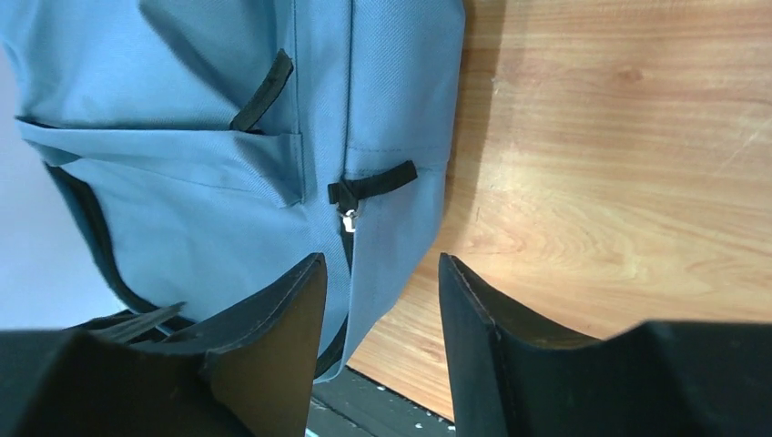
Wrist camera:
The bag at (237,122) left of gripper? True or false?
true

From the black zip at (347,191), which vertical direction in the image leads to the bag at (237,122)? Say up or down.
up

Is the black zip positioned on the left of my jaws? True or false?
true

